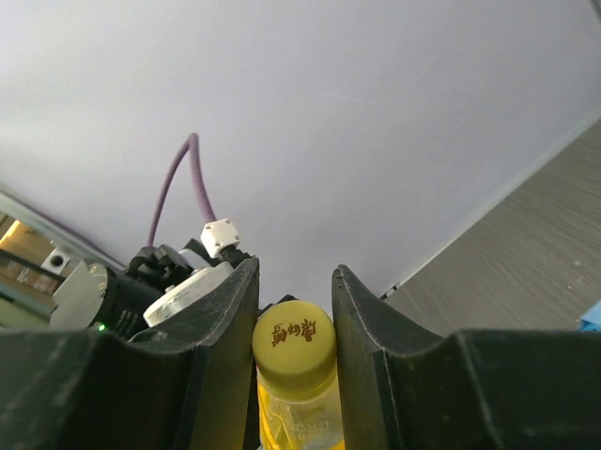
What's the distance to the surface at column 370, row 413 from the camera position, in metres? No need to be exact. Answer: I'd estimate 0.07 m.
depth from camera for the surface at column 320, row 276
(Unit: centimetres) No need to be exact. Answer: About 88 cm.
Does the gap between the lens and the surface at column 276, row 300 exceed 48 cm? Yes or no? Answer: Yes
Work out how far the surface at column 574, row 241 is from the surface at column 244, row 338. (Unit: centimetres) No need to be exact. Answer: It's about 65 cm.
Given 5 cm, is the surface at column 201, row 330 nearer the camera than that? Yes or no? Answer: No
